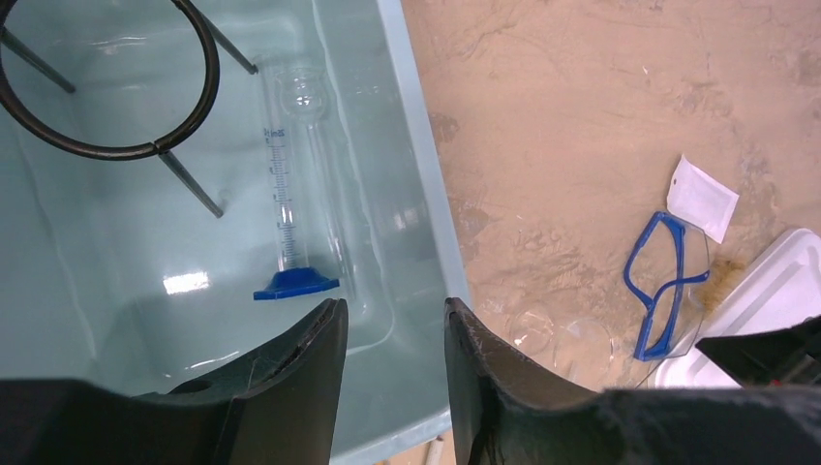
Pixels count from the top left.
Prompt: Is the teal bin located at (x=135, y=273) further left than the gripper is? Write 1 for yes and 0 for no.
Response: 1

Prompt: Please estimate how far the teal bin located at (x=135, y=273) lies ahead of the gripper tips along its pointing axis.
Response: Along the tool axis, the teal bin located at (x=135, y=273) sits beyond the tool tip by 0.089 meters.

